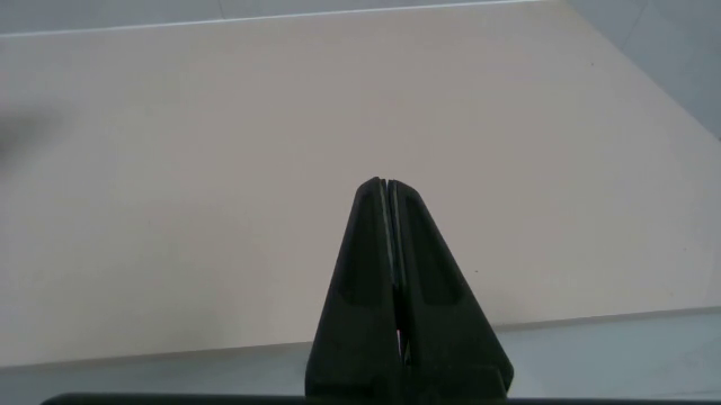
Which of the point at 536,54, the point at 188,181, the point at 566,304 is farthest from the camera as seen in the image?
the point at 536,54

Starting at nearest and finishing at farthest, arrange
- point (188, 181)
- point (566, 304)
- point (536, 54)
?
1. point (566, 304)
2. point (188, 181)
3. point (536, 54)

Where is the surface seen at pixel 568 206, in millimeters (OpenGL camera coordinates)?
(208, -4, -369)

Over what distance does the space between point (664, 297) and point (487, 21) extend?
0.517 metres

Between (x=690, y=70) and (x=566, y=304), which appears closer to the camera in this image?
(x=566, y=304)

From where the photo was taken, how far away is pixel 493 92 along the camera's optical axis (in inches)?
19.81

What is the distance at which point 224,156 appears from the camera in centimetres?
43.4

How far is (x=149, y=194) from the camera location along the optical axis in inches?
15.67

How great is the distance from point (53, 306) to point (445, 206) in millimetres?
367

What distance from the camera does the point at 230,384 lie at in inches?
11.57

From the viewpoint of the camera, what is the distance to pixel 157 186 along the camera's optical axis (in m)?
0.406

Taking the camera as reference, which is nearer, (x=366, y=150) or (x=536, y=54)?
(x=366, y=150)

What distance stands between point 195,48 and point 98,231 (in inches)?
15.08

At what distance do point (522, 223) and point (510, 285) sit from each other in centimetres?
7.2

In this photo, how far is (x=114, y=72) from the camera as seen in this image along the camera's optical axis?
1.882 feet

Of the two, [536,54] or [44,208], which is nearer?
[44,208]

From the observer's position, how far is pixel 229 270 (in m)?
0.336

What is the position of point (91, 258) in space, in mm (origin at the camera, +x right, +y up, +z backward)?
(-255, -53, -345)

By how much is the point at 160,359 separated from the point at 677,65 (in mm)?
706

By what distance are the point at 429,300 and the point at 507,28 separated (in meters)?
0.673

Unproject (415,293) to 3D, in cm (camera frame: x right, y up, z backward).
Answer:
(1.1, -1.9, -7.7)

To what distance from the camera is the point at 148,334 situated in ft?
0.981

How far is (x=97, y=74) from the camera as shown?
1.867 feet
